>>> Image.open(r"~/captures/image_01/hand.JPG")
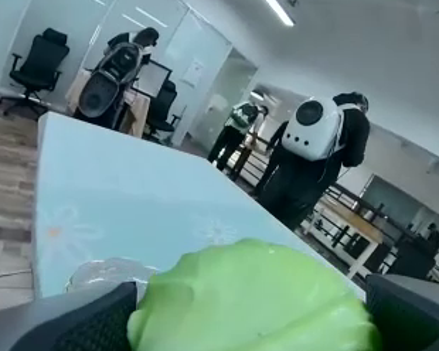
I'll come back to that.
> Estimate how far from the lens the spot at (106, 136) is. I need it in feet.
2.5
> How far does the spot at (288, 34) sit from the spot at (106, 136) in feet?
16.2
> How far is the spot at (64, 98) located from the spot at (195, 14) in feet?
8.0
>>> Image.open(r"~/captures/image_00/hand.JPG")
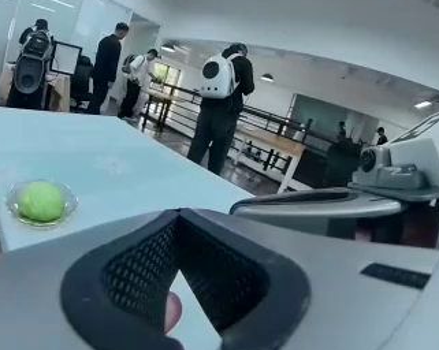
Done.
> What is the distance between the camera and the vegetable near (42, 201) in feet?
1.1
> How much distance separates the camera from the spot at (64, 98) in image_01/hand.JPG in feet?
8.9
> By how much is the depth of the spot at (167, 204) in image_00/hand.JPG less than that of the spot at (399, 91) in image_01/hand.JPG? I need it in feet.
6.4
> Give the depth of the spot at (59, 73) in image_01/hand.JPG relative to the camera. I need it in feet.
7.4
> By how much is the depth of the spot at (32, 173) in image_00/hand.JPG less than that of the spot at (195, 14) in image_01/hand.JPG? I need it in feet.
9.0
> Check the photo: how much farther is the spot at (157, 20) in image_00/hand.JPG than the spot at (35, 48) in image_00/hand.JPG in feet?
7.5
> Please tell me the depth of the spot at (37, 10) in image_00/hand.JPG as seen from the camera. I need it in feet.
5.6
